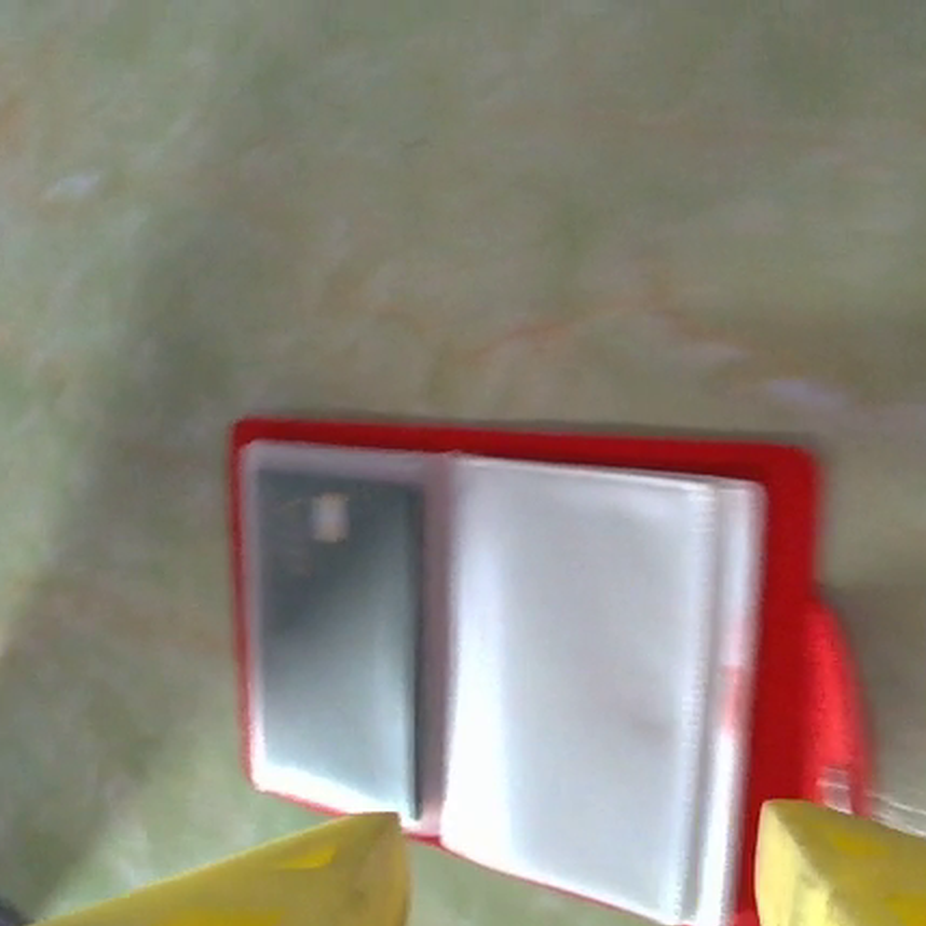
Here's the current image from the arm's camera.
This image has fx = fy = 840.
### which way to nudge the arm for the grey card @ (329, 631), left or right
left

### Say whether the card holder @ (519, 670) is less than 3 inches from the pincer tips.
no

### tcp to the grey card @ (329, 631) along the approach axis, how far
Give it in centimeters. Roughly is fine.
12

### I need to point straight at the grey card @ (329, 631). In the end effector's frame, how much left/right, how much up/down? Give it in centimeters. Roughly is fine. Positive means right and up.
-6, -5

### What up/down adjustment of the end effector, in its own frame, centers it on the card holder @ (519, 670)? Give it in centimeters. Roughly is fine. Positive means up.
-4

